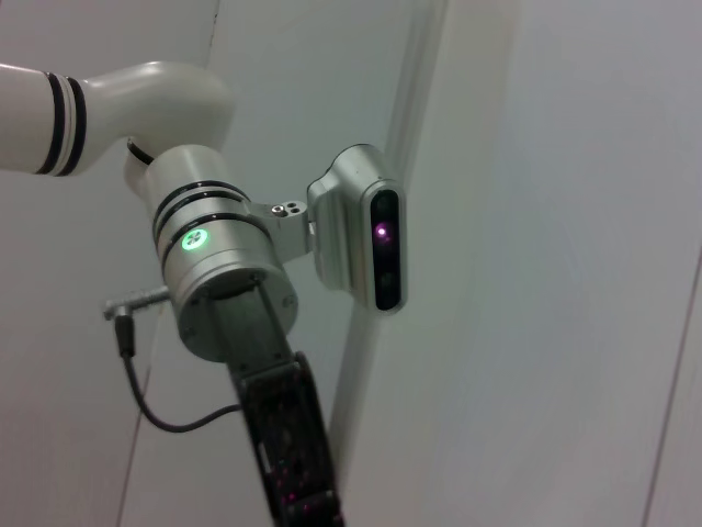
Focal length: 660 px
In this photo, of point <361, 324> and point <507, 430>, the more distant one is point <361, 324>.
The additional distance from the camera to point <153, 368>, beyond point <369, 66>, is 0.224 m.
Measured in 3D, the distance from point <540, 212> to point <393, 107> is 0.553 m.
